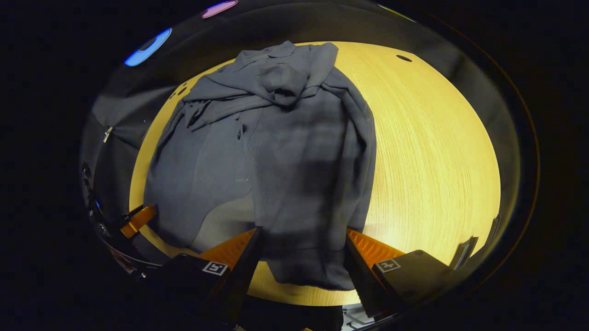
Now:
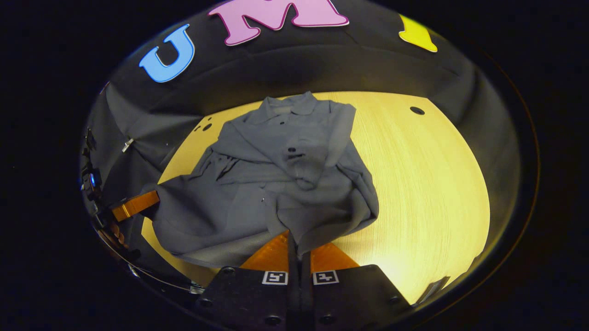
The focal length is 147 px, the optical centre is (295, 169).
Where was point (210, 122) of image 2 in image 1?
[184, 86]
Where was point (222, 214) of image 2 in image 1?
[191, 160]
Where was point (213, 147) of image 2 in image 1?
[184, 99]
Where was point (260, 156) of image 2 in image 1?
[234, 91]
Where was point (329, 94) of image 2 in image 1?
[309, 43]
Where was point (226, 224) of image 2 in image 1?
[195, 170]
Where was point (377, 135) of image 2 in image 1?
[364, 67]
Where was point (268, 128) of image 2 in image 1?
[244, 72]
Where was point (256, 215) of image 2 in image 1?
[228, 149]
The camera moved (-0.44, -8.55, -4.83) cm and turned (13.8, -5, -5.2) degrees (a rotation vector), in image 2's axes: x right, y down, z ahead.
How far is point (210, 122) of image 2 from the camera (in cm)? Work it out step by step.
In image 1: (184, 86)
Lens distortion: too large to triangulate
Estimated depth: about 58.8 cm
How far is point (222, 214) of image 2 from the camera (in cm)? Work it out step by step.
In image 1: (191, 160)
Lens distortion: too large to triangulate
Estimated depth: about 26.2 cm
